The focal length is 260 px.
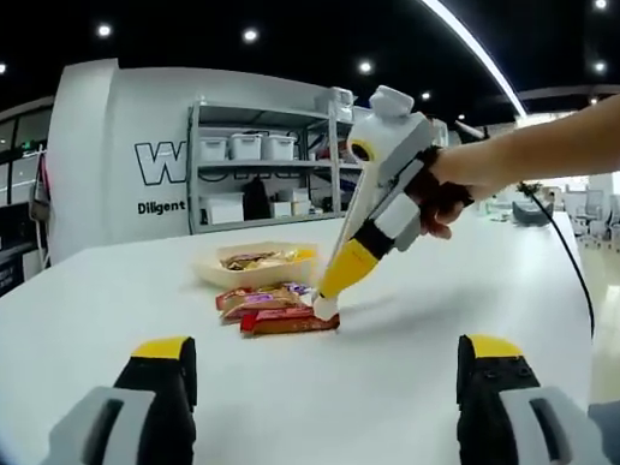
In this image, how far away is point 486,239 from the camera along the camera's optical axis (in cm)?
53.4

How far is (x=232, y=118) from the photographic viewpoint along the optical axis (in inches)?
95.08

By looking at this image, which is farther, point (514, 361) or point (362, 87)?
point (362, 87)

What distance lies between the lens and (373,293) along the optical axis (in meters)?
0.288

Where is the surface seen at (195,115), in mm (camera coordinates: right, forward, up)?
(-1036, 1926, 1024)

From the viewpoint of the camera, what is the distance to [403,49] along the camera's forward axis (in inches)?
103.35

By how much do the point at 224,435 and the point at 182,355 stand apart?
0.052m

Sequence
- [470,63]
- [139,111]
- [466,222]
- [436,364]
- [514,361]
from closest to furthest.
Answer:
[514,361] < [436,364] < [466,222] < [139,111] < [470,63]

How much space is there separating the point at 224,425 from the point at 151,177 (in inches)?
108.92

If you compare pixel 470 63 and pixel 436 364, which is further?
pixel 470 63

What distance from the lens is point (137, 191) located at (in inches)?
84.81

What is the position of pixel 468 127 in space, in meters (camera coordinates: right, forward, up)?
(1.374, 1.777, 0.921)

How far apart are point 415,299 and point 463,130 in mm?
2133

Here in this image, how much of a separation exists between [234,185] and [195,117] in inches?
38.27

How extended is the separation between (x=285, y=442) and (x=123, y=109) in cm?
306.9

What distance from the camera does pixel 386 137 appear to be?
0.669 feet

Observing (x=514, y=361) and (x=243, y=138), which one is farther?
(x=243, y=138)

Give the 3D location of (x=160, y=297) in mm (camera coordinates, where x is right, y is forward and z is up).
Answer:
(-202, 291, -87)

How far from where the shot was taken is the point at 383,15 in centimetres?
196.5

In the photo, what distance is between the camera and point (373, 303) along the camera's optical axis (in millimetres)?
262

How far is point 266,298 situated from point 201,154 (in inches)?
86.21

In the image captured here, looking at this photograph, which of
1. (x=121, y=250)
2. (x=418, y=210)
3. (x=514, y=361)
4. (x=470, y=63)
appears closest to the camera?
(x=514, y=361)

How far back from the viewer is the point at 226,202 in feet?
7.437
